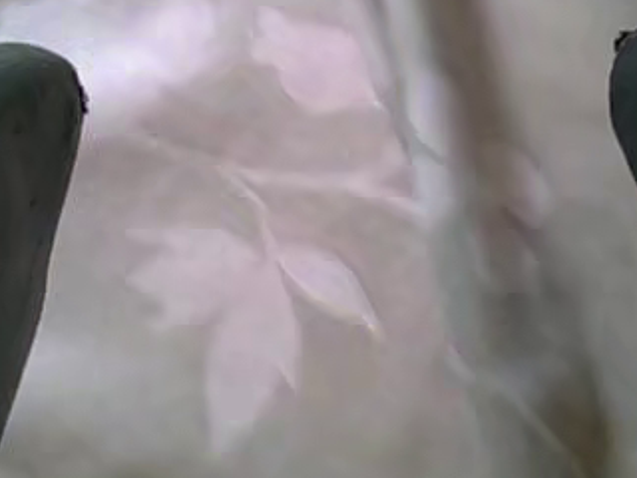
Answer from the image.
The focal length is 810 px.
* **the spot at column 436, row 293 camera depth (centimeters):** 14.4
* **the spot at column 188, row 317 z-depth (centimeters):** 15.4
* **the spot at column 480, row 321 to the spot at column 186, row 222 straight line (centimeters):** 5.9
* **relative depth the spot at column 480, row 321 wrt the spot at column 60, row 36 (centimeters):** -2.8
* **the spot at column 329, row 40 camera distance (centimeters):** 16.0
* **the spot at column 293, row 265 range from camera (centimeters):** 15.3
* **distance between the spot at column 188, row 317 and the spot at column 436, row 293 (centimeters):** 4.7
